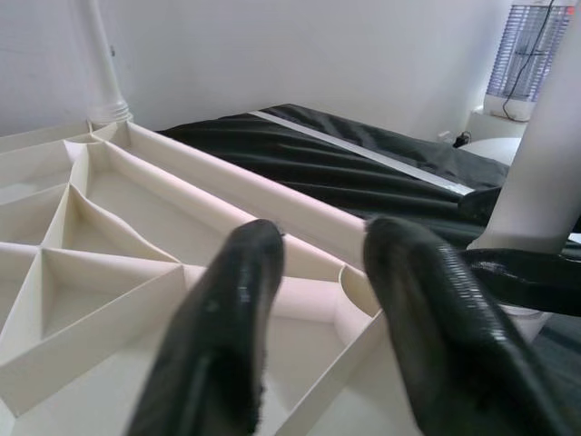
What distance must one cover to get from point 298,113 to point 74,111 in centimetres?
33.1

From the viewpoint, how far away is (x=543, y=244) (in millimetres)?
188

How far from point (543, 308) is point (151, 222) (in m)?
0.273

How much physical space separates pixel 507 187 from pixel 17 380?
26.0cm

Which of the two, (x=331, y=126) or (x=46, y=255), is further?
(x=331, y=126)

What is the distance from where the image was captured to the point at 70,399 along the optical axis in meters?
0.178

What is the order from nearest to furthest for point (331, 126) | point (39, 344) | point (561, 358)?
point (39, 344)
point (561, 358)
point (331, 126)

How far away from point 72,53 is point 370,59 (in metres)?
0.608

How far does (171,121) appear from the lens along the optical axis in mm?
538

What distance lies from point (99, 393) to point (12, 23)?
40.2 cm

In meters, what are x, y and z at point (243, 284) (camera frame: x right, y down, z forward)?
(-0.009, 0.012, 0.068)

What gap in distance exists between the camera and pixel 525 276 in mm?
176

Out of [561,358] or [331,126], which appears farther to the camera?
[331,126]

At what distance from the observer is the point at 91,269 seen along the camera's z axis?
0.764 feet

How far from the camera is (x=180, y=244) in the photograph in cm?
27.1

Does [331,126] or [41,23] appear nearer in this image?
[41,23]

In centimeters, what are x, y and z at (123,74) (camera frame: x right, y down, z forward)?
(-21.9, -19.4, 46.5)

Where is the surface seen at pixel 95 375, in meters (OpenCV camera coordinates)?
(-0.103, 0.080, 0.189)

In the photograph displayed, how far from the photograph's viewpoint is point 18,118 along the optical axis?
1.311 ft

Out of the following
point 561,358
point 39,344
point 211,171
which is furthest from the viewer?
point 211,171

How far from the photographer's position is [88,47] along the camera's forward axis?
41.0 centimetres

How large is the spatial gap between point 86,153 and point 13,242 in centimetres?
13.3

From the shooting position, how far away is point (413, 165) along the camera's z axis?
1.483 ft
